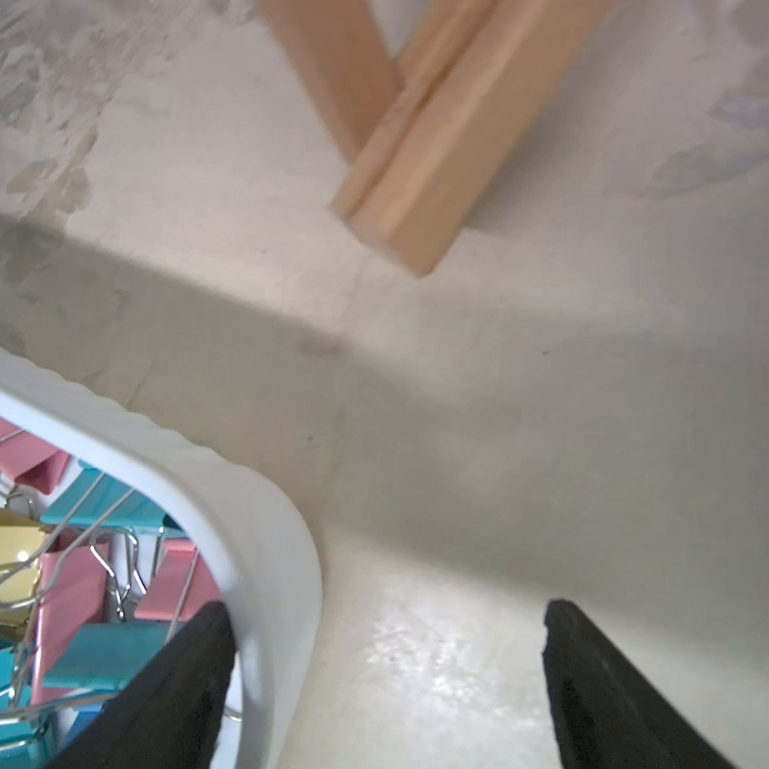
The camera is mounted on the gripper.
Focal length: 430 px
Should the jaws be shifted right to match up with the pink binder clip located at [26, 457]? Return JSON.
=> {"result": false}
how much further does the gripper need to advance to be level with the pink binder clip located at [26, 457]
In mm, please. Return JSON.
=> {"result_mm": 77}
